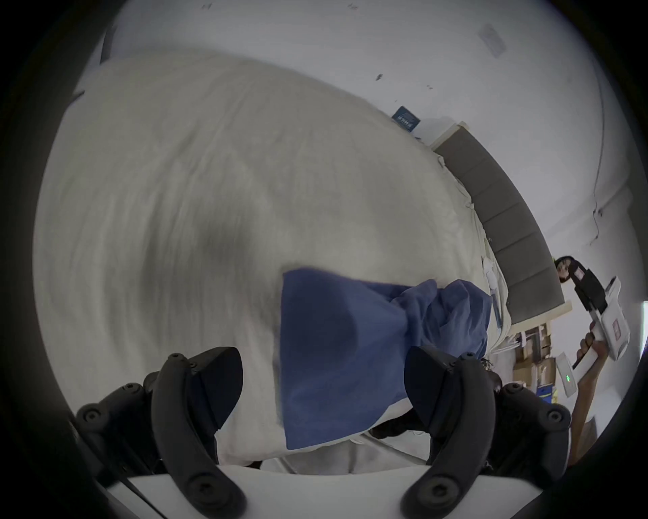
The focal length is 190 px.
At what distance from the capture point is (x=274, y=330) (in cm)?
15.3

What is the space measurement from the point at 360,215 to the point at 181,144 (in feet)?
0.888

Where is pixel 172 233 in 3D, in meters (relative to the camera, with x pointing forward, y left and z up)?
(0.135, 0.135, 0.024)

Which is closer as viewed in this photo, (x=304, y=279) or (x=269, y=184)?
(x=304, y=279)

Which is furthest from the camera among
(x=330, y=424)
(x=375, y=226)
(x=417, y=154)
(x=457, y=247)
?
(x=417, y=154)

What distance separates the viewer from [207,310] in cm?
13.0

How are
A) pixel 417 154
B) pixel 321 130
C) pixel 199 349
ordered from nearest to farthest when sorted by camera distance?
pixel 199 349
pixel 321 130
pixel 417 154

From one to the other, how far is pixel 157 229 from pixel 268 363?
154 mm

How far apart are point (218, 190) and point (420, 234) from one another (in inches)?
14.42

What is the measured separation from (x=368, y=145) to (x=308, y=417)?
0.534 m

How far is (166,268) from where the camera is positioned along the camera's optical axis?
12.3 cm

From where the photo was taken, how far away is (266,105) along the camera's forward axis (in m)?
0.283

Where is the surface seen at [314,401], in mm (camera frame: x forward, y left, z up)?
(145, 9, -129)

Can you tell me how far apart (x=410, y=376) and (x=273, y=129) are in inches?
13.88

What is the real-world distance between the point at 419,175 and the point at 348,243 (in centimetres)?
46.4

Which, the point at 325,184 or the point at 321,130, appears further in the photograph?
the point at 321,130

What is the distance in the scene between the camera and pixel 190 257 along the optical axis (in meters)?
0.138

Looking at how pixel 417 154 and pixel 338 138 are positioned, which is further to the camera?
pixel 417 154

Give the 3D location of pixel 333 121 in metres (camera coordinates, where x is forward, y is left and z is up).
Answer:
(0.386, -0.021, 0.335)

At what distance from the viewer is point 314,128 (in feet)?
1.066

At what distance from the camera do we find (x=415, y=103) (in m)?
0.802

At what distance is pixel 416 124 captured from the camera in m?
0.930

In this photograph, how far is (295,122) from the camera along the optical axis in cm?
30.1
